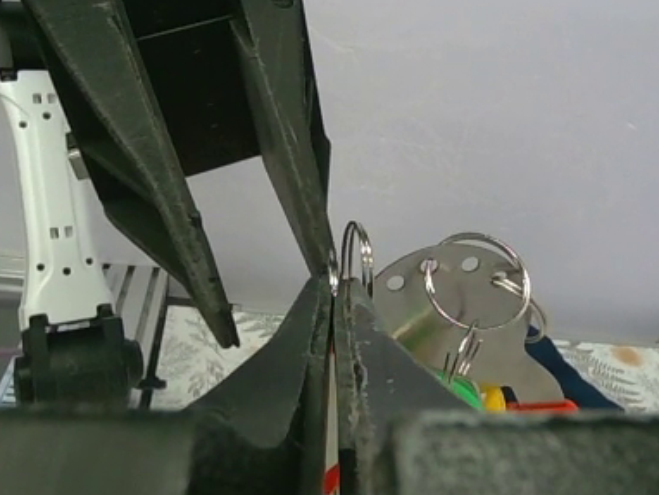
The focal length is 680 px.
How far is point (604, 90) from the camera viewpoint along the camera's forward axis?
30.71 inches

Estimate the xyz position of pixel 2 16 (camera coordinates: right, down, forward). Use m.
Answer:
(-0.244, -0.172, 0.494)

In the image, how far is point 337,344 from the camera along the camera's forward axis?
0.11 m

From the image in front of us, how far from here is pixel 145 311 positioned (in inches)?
30.32

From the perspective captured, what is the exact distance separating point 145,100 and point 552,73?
2.278 feet

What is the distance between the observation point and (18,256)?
815mm

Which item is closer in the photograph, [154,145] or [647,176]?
[154,145]

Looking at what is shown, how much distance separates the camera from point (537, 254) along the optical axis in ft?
2.91

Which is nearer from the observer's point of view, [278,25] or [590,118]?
[278,25]

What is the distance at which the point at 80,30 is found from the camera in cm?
15.8

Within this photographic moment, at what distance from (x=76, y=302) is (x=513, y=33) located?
21.08 inches

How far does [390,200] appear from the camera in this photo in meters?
0.83

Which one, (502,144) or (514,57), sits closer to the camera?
(514,57)

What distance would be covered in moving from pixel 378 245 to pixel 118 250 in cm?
32.3

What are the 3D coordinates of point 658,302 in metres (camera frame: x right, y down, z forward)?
(0.464, 0.078, 0.947)

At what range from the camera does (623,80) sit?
776 millimetres

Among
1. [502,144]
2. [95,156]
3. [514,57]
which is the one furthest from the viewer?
[502,144]

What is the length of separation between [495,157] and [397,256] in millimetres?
175

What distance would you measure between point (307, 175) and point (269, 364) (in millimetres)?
78

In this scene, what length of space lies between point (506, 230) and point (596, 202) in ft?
0.39

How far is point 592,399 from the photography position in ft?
2.37

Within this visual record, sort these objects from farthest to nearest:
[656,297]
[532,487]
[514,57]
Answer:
[656,297], [514,57], [532,487]

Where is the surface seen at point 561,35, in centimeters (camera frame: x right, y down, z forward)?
(26.2, -23.9, 74.3)
